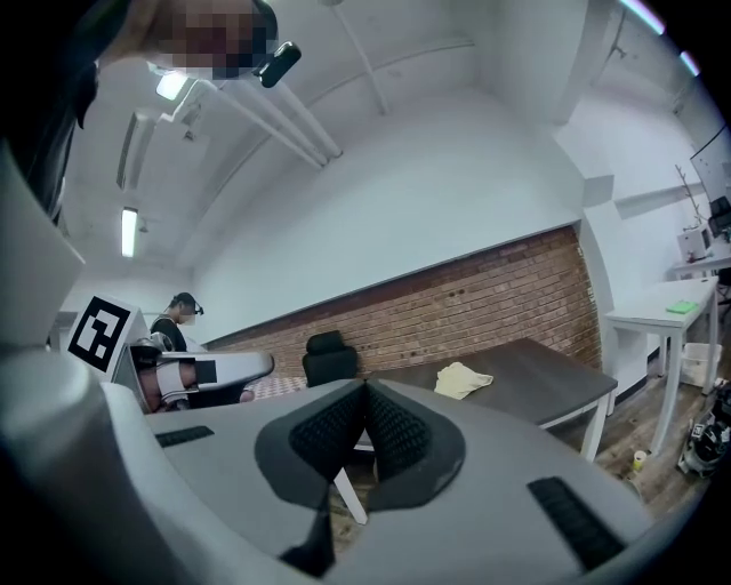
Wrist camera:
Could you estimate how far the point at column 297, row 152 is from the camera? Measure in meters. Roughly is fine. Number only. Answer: 1.2
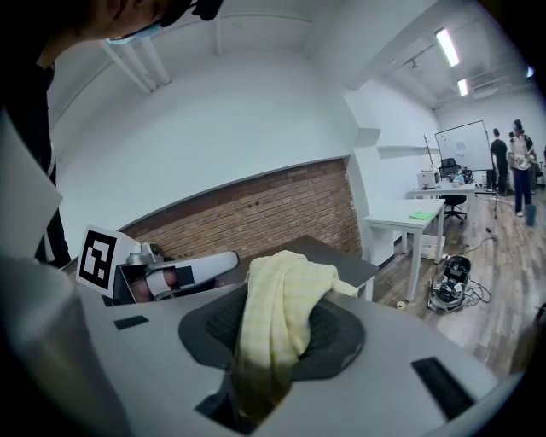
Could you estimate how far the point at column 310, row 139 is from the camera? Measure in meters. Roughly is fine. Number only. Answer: 1.0
